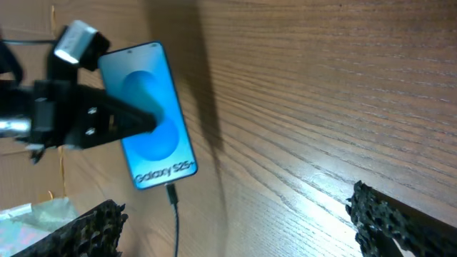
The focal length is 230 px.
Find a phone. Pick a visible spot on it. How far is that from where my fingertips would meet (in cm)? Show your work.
Where the fingertips would meet: at (226, 212), depth ≈ 9.5 cm
Phone: at (137, 78), depth ≈ 25.6 cm
Ahead = object depth - fingertip depth = 25.6 - 9.5 = 16.1 cm
Right of the fingertips ≈ -9.8 cm
Down from the fingertips ≈ -8.9 cm
Total distance = sqrt(ahead^2 + right^2 + down^2) = sqrt(16.1^2 + (-9.8)^2 + (-8.9)^2) = 20.8 cm
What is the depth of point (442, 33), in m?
0.143
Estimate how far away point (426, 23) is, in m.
0.147
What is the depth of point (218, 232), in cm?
30.9
